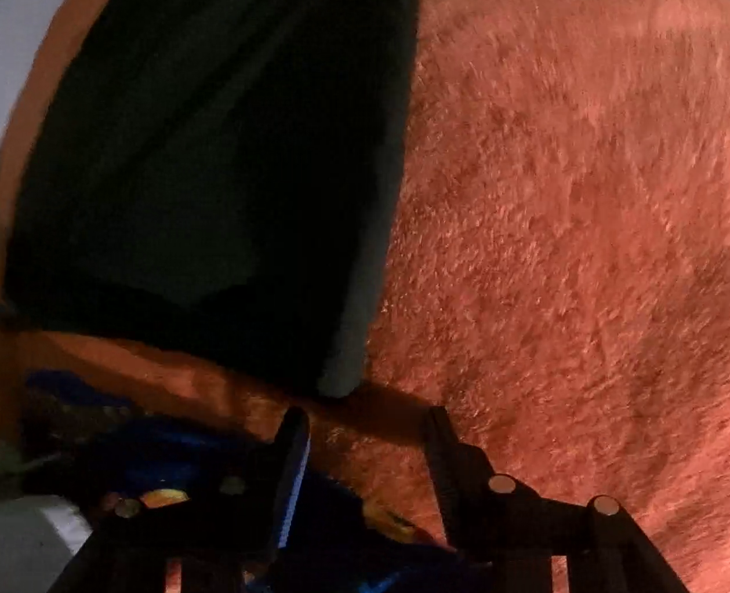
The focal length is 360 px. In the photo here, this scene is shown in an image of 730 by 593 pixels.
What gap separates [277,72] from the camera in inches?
5.55

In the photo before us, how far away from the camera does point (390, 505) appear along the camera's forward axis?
144mm

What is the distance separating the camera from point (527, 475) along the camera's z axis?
13.0 centimetres

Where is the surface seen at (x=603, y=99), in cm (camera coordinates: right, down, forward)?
(11.9, -10.2, 13.0)

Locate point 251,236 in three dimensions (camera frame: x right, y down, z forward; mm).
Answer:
(-51, -28, 155)

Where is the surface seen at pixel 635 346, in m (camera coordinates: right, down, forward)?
(0.117, 0.019, 0.121)

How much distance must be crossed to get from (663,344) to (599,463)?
0.197 feet

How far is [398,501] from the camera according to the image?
143 millimetres

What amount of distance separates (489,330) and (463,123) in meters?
0.10

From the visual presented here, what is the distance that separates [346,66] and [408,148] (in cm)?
4.9

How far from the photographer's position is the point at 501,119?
14.5cm

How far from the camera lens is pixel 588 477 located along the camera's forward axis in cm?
12.0

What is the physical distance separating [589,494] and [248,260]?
7.51 inches

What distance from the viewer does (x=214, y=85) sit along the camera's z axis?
14.4cm

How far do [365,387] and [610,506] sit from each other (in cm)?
11.2

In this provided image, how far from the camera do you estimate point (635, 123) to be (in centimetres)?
12.5

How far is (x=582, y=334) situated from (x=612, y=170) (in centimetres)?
7.9

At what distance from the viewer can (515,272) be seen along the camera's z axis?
5.53 inches
